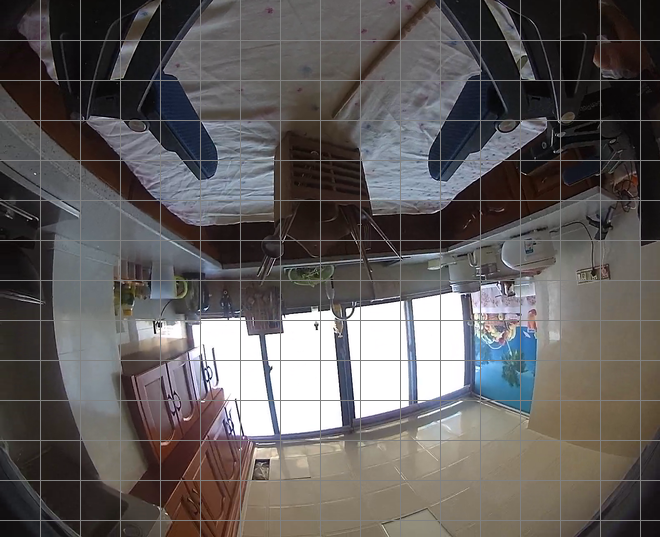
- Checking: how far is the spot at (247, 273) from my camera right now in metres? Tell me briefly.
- Its depth is about 1.57 m.
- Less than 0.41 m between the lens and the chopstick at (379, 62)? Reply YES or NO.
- YES
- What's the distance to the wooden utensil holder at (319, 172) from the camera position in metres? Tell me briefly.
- The camera is 0.38 m from the wooden utensil holder at (319, 172).
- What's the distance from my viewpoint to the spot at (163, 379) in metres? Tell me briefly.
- Its depth is about 0.90 m.
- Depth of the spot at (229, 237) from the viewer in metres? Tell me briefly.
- The camera is 1.38 m from the spot at (229, 237).
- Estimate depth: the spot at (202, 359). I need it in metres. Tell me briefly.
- 1.48 m or so.
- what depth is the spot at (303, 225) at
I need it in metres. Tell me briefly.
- It's roughly 0.42 m from the lens.
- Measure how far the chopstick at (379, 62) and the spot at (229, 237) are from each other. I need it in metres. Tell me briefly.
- roughly 1.30 m
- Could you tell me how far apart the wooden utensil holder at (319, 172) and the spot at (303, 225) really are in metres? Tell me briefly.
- Roughly 0.09 m.
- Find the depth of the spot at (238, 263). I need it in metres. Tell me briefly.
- The camera is 1.36 m from the spot at (238, 263).
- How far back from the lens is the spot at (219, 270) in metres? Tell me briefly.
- The depth is 1.35 m.
